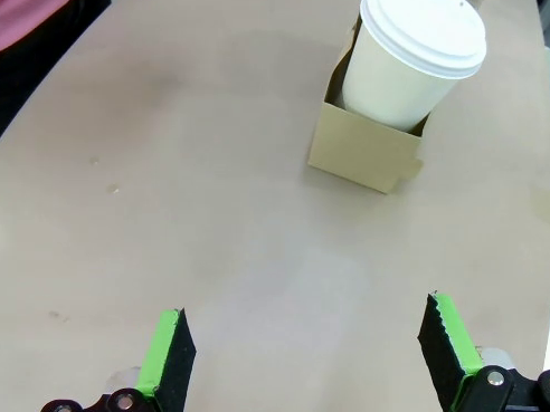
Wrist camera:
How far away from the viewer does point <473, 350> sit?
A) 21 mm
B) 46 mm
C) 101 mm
C
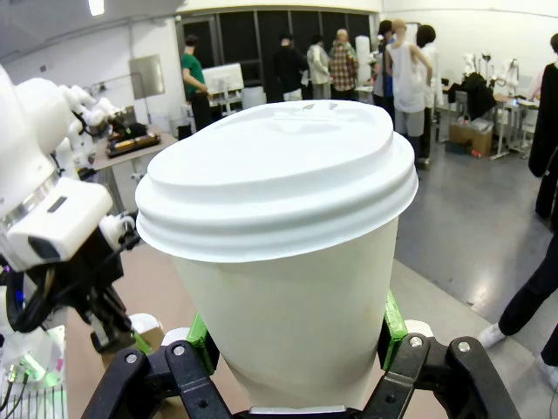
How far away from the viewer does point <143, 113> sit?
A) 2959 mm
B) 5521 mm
B
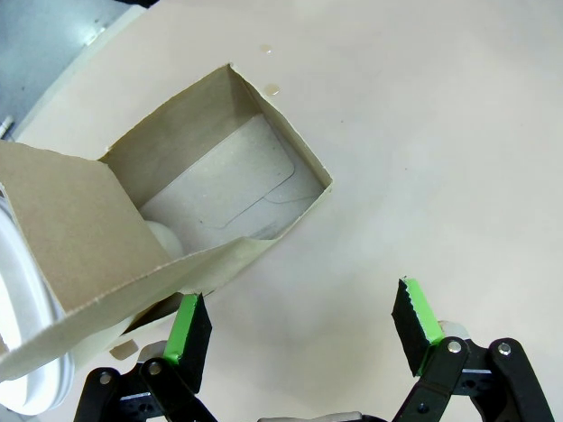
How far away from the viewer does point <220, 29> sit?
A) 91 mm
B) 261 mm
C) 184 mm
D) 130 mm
B
